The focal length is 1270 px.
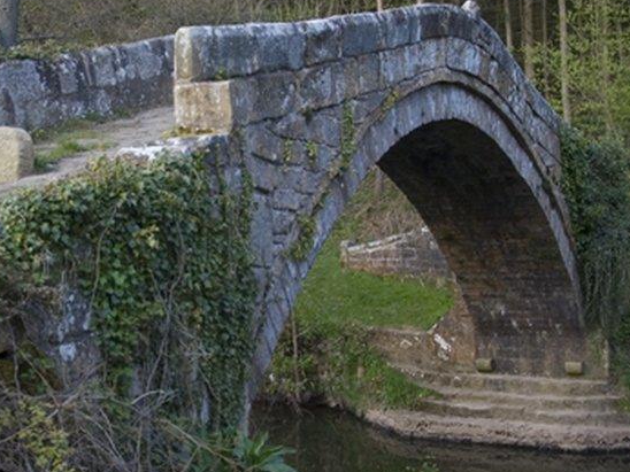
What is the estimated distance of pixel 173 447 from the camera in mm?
5081

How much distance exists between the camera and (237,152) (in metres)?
6.56

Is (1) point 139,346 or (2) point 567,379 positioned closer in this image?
(1) point 139,346

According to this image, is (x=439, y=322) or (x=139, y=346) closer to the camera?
(x=139, y=346)

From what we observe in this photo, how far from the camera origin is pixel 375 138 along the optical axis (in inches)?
332

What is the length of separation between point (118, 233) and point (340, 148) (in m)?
2.82

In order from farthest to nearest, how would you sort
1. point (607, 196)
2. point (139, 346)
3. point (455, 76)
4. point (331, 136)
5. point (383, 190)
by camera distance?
point (383, 190) → point (607, 196) → point (455, 76) → point (331, 136) → point (139, 346)

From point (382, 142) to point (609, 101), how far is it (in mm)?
10502

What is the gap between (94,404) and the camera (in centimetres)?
469

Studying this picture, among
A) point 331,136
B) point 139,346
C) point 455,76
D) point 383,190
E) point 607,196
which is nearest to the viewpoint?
point 139,346

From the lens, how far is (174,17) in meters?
14.8

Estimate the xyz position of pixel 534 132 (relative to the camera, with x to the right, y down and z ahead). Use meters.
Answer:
(2.10, -0.99, 12.40)

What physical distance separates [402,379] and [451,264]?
146 cm

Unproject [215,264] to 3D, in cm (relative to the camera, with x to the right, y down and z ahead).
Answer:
(-47, 14, 602)

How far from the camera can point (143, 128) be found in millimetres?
7854

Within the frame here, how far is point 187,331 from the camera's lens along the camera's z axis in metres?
5.66

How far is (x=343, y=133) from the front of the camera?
7900 mm

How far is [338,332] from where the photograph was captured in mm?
15193

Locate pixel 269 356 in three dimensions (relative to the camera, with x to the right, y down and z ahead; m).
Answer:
(-0.24, 0.64, 6.77)

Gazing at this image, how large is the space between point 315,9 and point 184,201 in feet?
50.3

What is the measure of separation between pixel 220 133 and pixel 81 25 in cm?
824

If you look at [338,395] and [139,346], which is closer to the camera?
[139,346]

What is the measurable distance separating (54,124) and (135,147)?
6.21ft
